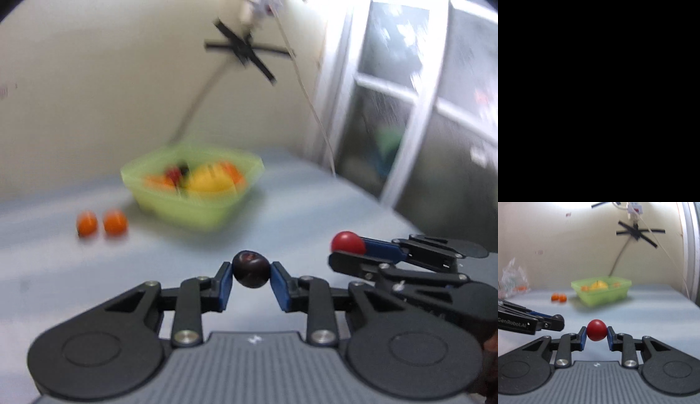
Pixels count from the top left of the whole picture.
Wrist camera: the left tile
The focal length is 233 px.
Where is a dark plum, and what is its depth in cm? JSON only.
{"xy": [251, 269], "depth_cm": 13.9}
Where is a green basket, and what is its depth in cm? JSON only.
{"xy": [199, 214], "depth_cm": 26.2}
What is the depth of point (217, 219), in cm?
27.9
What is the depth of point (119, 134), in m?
0.360
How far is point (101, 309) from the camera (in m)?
0.066
